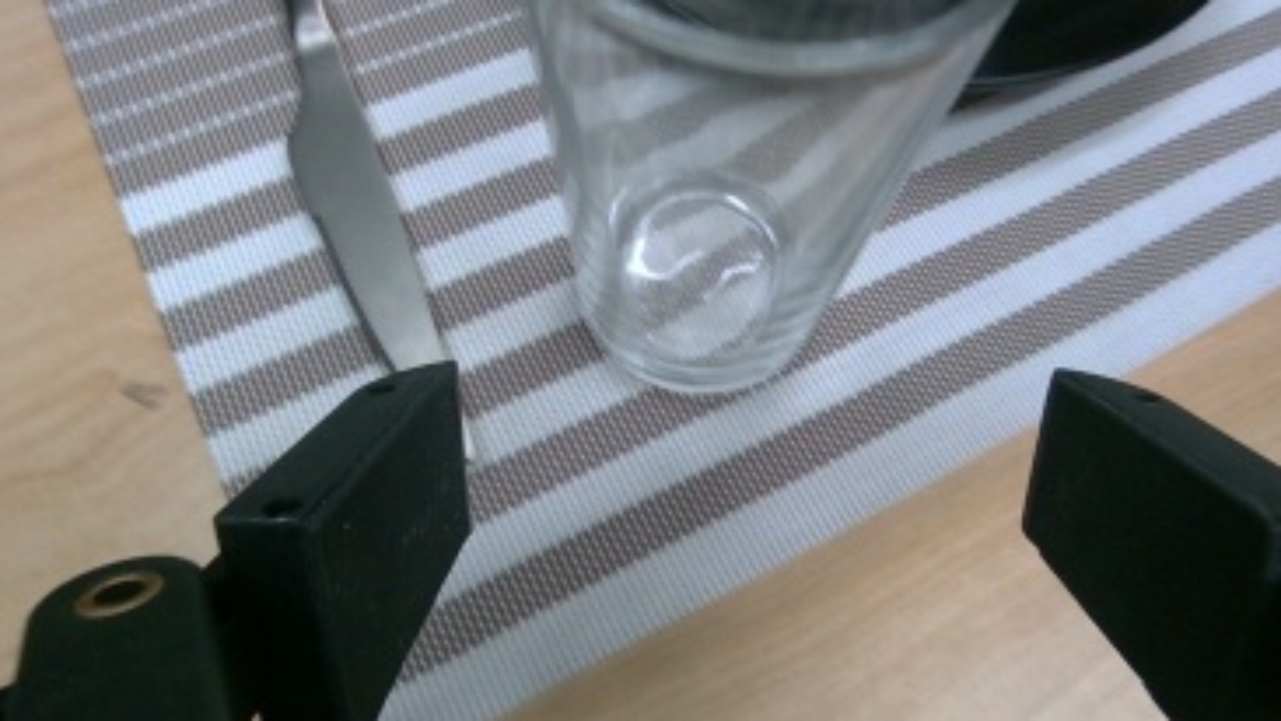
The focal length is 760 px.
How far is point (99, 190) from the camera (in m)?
0.185
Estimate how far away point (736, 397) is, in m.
0.177
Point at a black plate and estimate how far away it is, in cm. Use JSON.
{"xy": [1093, 12], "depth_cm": 19.3}
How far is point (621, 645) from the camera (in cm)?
15.9
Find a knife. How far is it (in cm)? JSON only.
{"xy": [341, 176], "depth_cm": 18.6}
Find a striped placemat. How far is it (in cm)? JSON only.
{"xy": [1125, 197], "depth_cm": 19.9}
